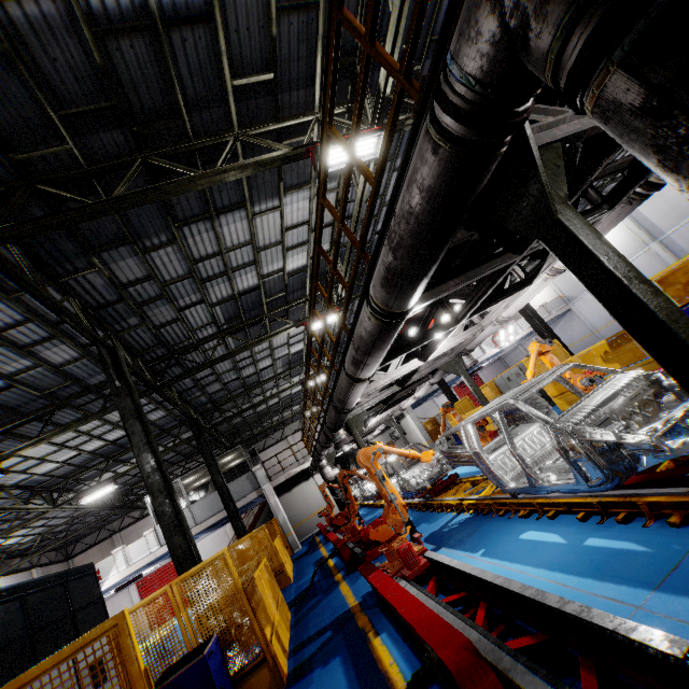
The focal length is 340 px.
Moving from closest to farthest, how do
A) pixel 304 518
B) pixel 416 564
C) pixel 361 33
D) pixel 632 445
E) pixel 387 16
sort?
pixel 361 33
pixel 632 445
pixel 416 564
pixel 387 16
pixel 304 518

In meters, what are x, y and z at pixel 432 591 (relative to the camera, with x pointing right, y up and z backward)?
(1.31, -3.70, -5.16)

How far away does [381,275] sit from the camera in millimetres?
3123

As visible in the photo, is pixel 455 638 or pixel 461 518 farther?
pixel 461 518

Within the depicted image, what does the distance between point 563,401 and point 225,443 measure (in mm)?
20982

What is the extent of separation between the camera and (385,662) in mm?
4426

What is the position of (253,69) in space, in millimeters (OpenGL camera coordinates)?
(-1703, 5149, -6449)

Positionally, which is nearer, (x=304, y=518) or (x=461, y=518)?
(x=461, y=518)

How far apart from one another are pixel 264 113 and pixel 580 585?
924 centimetres

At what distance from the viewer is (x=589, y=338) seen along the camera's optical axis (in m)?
30.3

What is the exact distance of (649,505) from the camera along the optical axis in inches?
156

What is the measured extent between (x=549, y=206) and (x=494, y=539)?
5.81 m

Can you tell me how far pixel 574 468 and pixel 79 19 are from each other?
8939mm

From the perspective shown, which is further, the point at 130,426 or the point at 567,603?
the point at 130,426

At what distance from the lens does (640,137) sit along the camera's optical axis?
1208mm

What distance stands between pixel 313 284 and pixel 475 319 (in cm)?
480

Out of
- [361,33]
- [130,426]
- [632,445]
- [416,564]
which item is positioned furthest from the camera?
[130,426]

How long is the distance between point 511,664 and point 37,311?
10.9 metres

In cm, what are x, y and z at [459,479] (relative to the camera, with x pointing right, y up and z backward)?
(361, -426, -1085)

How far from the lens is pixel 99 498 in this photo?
22750mm

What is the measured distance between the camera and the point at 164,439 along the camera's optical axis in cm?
2002

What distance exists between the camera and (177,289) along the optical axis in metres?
10.2

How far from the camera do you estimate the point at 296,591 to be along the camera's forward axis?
35.9 ft
